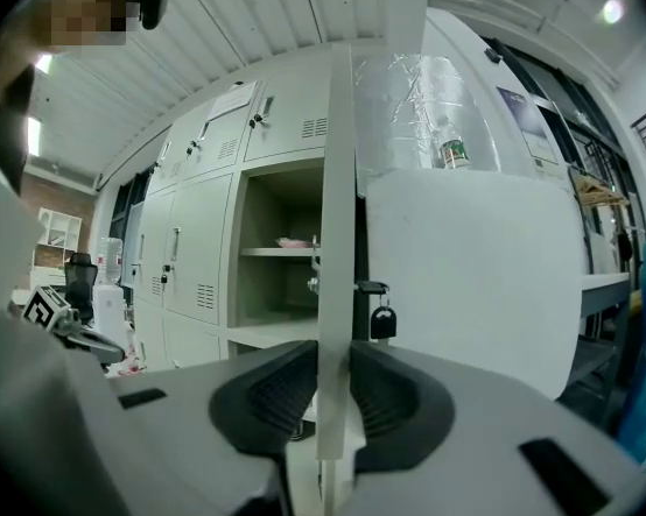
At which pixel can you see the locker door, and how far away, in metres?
(337, 191), 0.113 metres

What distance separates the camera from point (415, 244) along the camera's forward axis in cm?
25.1

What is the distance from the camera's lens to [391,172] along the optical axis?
0.269 metres

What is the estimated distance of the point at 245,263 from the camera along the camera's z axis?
0.467 metres

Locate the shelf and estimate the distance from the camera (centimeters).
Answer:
(272, 253), 44.3 centimeters

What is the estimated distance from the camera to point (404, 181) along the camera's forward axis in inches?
10.33

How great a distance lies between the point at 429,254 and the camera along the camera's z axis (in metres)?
0.244

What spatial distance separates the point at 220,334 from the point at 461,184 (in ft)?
2.032

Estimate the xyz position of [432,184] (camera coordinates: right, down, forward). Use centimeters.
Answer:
(18.2, -12.3, 25.0)

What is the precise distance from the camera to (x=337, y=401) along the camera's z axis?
0.110 m

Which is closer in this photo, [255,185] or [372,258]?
[372,258]

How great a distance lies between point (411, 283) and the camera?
0.816 feet

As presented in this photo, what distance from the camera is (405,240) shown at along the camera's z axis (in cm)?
25.6

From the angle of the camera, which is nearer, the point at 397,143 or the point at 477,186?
the point at 477,186

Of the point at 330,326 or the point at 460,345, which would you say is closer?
the point at 330,326

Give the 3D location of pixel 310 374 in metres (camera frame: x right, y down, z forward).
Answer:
(-0.008, 0.075, 0.101)

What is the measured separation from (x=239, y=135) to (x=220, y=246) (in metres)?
0.357

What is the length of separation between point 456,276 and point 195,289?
61.0cm

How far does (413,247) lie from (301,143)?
1.207 ft
